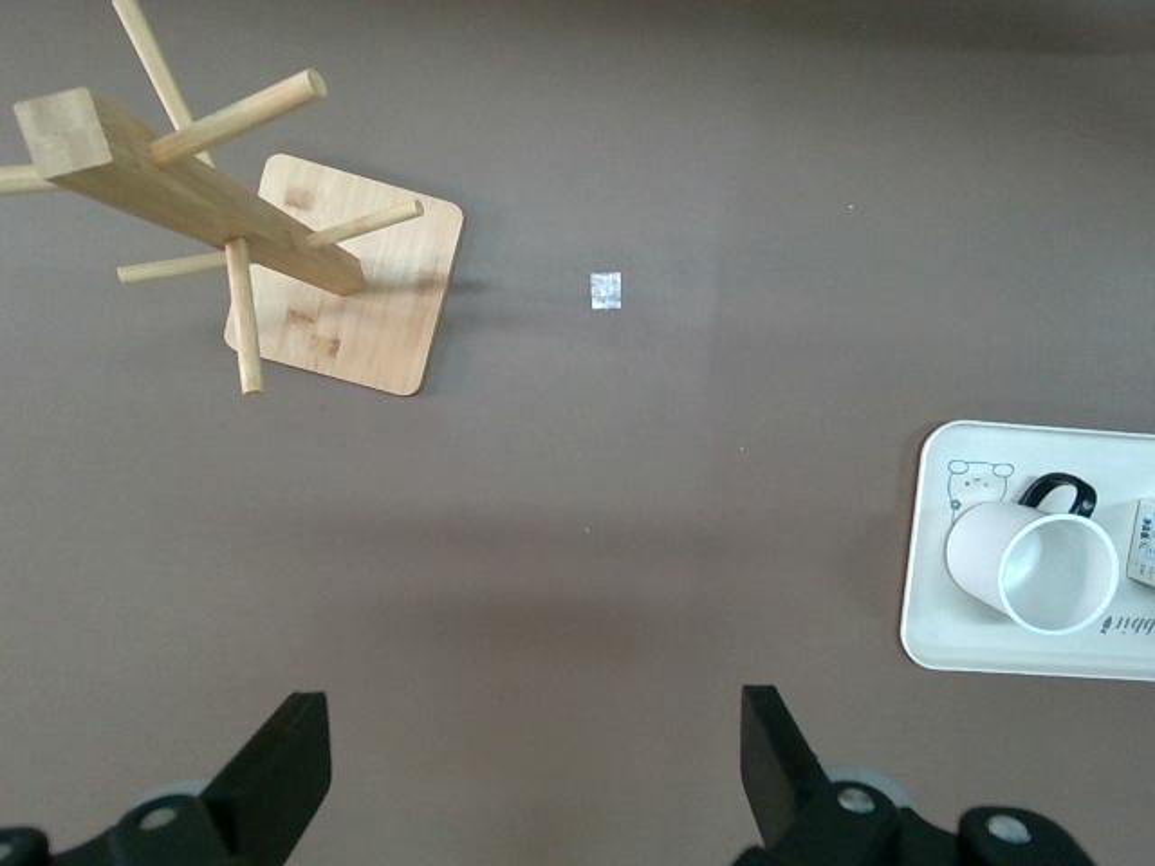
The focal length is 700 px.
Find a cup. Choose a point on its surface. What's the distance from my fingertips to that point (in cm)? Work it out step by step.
Where the fingertips would meet: at (539, 705), depth ≈ 16.4 cm
Cup: at (1040, 567), depth ≈ 61.2 cm
Forward = object depth - fingertip depth = 61.2 - 16.4 = 44.8 cm
Right of the fingertips ≈ 41.4 cm
Down from the fingertips ≈ 5.0 cm
Total distance = √(forward² + right² + down²) = √(44.8² + 41.4² + 5.0²) = 61.2 cm
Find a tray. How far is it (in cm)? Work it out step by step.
Pixel: (977, 460)
Edge pixels: (1026, 674), (1039, 429)
Apparent size = √((1039 - 1026)² + (674 - 429)²) = 245 px
True size ≈ 22.0 cm
Distance from the camera = focal length × true size / apparent size = 700 × 22.0 / 245 = 62.9 cm
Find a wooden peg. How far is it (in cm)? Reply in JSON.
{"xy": [239, 262], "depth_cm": 34.0}
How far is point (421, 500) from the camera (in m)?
0.584
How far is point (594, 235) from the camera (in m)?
0.573
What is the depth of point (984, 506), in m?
0.598
